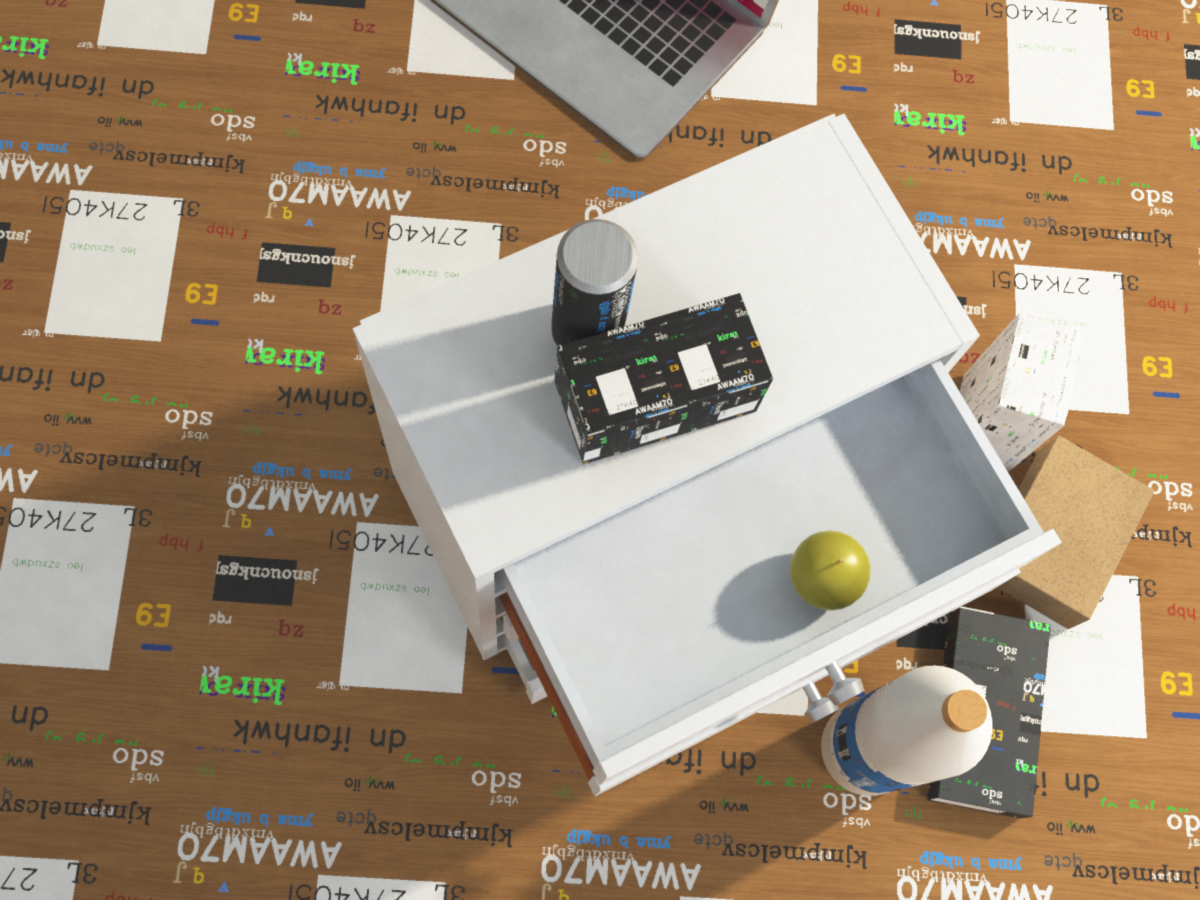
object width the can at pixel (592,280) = 5 centimetres.
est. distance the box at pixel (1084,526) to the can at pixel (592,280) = 68 centimetres.
